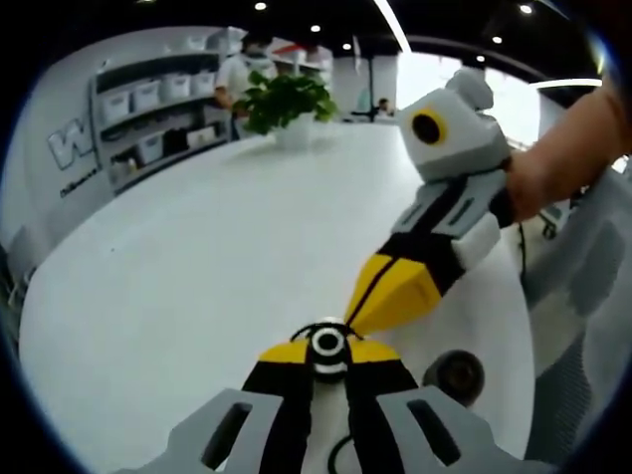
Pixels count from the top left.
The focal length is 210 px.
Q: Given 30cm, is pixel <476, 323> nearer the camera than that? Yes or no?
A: Yes
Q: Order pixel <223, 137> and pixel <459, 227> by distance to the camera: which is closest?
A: Pixel <459, 227>
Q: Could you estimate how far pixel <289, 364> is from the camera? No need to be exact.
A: 8cm
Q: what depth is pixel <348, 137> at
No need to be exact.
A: 84cm
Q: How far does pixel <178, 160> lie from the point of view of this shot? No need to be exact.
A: 193cm
